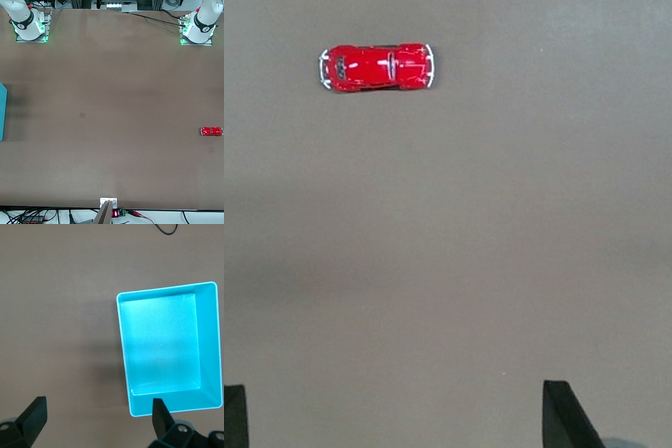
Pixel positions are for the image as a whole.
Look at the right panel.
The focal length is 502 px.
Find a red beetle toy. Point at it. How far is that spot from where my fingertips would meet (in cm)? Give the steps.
Where the fingertips would meet: at (397, 392), depth ≈ 16.4 cm
Red beetle toy: at (375, 66), depth ≈ 49.9 cm
Ahead = object depth − fingertip depth = 49.9 − 16.4 = 33.5 cm
Right of the fingertips ≈ -4.3 cm
Down from the fingertips ≈ -19.9 cm
Total distance = √(ahead² + right² + down²) = √(33.5² + (-4.3)² + (-19.9)²) = 39.2 cm
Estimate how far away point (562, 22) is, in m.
0.518
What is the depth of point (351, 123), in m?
0.536
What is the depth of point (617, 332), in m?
0.600
